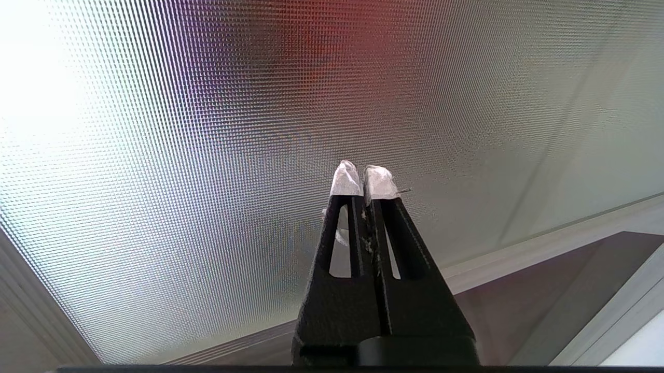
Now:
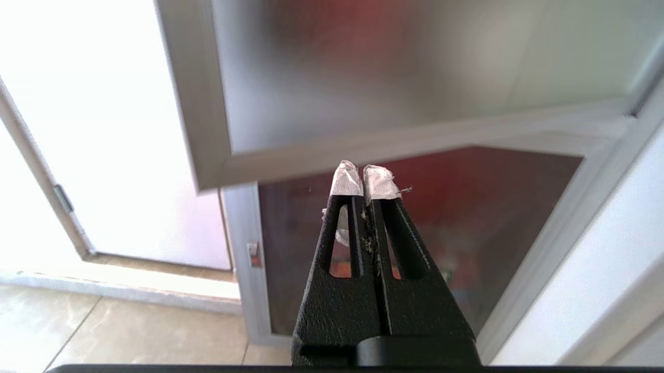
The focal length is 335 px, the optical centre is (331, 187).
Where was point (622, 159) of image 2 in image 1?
out of view
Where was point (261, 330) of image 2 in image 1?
out of view
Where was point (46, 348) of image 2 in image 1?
out of view
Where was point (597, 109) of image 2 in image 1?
out of view
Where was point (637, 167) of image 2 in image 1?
out of view
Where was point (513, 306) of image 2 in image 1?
out of view
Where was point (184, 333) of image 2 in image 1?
out of view
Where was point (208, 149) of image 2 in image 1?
out of view
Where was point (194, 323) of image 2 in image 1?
out of view
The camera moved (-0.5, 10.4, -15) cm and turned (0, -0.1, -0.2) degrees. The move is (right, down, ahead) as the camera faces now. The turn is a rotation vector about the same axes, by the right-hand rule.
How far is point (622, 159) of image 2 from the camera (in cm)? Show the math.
Match in image 1: out of view, so can't triangulate
Depth by eye ≈ 51.2 cm
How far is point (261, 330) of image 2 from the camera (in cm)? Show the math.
Match in image 1: out of view, so can't triangulate
Depth by eye ≈ 95.1 cm
